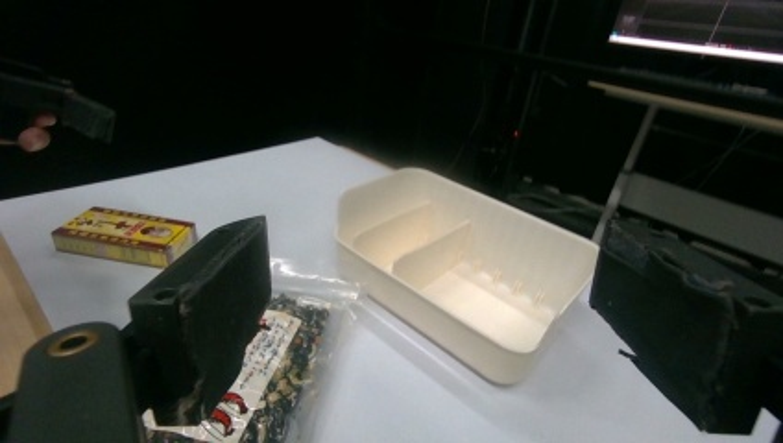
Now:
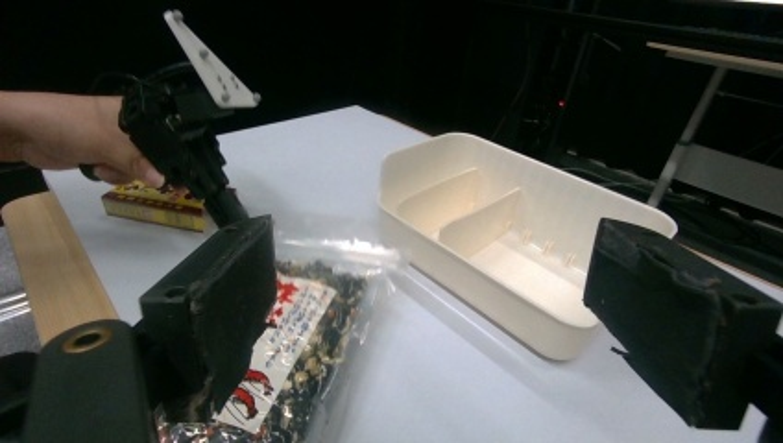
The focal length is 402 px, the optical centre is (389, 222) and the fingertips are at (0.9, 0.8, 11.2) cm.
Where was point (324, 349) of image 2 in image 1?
[293, 372]
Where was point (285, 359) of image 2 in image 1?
[257, 381]
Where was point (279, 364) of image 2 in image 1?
[252, 386]
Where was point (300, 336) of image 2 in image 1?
[270, 361]
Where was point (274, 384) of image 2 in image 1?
[248, 404]
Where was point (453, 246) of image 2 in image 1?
[406, 278]
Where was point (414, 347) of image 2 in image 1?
[372, 375]
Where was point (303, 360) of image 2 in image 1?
[275, 382]
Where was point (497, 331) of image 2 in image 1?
[447, 358]
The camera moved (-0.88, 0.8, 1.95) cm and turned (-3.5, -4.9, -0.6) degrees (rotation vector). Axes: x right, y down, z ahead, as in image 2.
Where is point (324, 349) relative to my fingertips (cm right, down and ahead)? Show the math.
Same point in image 1: (293, 372)
Lens distortion: small
With the camera's turn undone = (293, 372) rotated by (3.5, 4.9, 0.6) degrees = (329, 342)
Parallax in y = 342 − 349 = -7 px, too small to triangulate
Depth ≈ 27.2 cm
Right of the camera = (x − centre x) × depth ÷ focal length = (324 − 389) × 27.2 ÷ 402 = -4.4 cm
Down from the camera = (y − centre y) × depth ÷ focal length = (349 − 222) × 27.2 ÷ 402 = 8.6 cm
Offset = (right, down, depth) − fingertips = (-4.4, 8.6, 27.2) − (0.9, 0.8, 11.2) = (-5.3, 7.8, 16.0) cm
Between the fingers? no
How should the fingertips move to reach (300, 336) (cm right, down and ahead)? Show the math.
Same point in image 1: (270, 361)
Lens distortion: small
With the camera's turn undone = (270, 361) rotated by (3.5, 4.9, 0.6) degrees = (307, 330)
Parallax in x = 307 − 300 = 7 px, too small to triangulate
Depth ≈ 27.8 cm
Right of the camera = (x − centre x) × depth ÷ focal length = (300 − 389) × 27.8 ÷ 402 = -6.2 cm
Down from the camera = (y − centre y) × depth ÷ focal length = (336 − 222) × 27.8 ÷ 402 = 7.9 cm
Offset = (right, down, depth) − fingertips = (-6.2, 7.9, 27.8) − (0.9, 0.8, 11.2) = (-7.1, 7.1, 16.6) cm
Between the fingers? no
